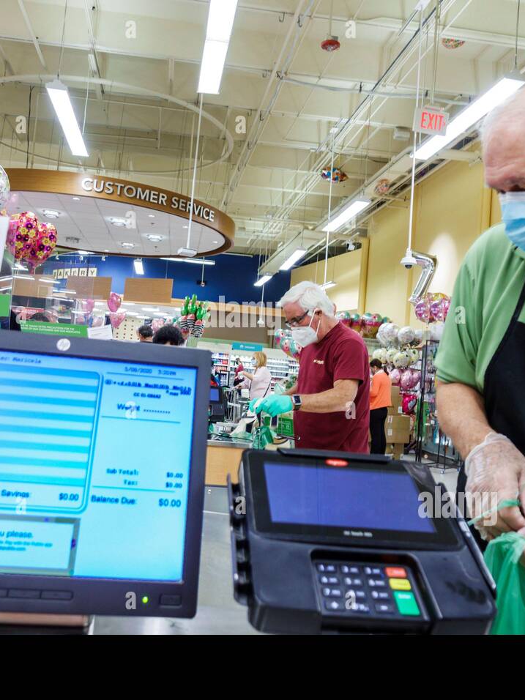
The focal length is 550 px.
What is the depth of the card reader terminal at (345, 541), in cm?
71.3
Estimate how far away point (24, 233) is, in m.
3.62
